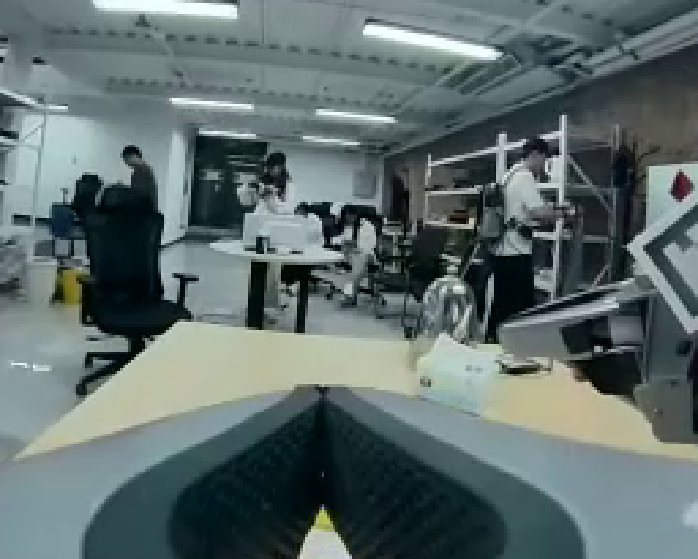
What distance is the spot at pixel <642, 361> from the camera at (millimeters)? 226 millimeters.
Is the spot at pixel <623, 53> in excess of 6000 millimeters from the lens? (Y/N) N.
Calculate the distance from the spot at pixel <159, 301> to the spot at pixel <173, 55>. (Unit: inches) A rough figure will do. 120 inches.
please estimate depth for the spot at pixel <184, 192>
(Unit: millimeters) 5101 millimeters.
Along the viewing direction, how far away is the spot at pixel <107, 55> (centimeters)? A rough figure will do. 382 centimeters.
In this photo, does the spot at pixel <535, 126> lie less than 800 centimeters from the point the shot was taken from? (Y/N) Y.
